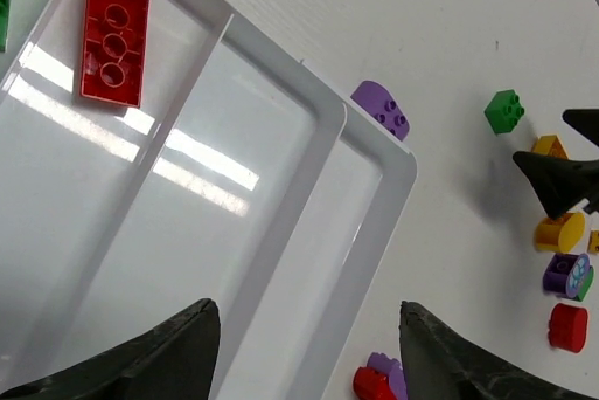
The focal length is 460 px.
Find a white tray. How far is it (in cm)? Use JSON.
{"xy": [248, 191], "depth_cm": 33.7}
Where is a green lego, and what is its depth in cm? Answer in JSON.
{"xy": [505, 111], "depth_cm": 47.0}
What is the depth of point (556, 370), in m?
0.652
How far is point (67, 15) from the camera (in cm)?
25.7
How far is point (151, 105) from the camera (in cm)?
29.0
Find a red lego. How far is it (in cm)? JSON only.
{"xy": [116, 15], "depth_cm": 25.5}
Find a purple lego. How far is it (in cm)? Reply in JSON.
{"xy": [373, 97], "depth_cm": 37.5}
